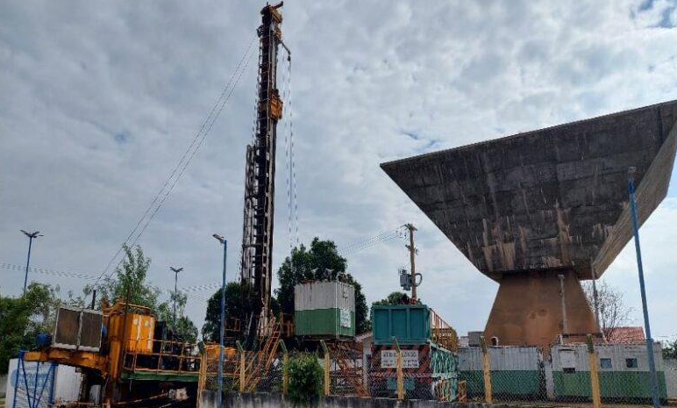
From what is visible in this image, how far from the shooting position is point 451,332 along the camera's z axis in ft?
80.7

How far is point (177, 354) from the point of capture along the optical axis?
2416 centimetres

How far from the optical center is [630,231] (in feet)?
102

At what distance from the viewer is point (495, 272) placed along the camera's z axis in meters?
30.4

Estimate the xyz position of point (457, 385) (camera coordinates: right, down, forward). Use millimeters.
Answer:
(5347, 8173, 23038)

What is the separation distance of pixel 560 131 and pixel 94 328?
2321 centimetres

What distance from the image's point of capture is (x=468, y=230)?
96.9ft

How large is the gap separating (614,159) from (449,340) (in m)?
12.0

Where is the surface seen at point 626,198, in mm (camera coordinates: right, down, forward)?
(14383, -262, 25548)

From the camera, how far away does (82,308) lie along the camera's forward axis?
65.9ft

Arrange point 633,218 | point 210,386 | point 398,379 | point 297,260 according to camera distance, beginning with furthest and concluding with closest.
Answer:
point 297,260, point 210,386, point 398,379, point 633,218

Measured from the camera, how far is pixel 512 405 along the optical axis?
14.8m

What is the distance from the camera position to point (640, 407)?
18.7m

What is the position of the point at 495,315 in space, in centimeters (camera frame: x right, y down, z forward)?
(954, 679, 3121)

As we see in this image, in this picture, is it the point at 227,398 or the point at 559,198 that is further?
the point at 559,198

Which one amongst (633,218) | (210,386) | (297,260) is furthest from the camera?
(297,260)

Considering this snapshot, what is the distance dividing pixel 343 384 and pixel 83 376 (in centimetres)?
1230

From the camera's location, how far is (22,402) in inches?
918

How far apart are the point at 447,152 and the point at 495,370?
11734mm

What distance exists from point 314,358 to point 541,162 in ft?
53.5

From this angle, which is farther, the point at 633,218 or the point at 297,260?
the point at 297,260

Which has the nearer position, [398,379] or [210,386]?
[398,379]

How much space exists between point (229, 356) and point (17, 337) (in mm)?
22079
